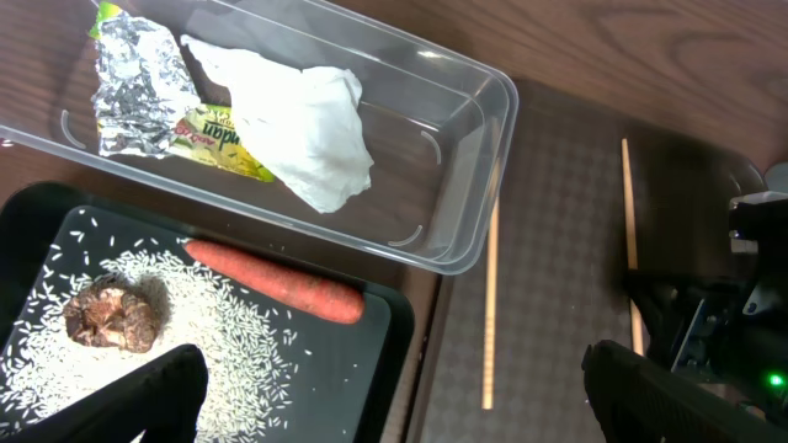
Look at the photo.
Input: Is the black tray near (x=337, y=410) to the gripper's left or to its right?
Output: left
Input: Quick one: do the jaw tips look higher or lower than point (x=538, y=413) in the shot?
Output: higher
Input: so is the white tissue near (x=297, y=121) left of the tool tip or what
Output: yes
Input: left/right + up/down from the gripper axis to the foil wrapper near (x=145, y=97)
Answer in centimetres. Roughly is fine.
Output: left 18 centimetres / up 3 centimetres
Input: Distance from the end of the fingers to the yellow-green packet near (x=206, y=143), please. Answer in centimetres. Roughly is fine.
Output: roughly 25 centimetres
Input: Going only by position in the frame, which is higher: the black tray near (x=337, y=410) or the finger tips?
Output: the finger tips
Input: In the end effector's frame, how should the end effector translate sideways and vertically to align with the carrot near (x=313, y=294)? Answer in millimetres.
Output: left 59 millimetres / down 99 millimetres
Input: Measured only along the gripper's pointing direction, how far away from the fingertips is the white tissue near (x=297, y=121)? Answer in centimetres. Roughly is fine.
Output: roughly 22 centimetres
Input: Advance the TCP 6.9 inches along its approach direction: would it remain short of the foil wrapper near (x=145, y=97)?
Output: yes
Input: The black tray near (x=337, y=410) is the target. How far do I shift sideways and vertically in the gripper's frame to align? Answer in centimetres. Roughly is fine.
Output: left 4 centimetres / down 19 centimetres
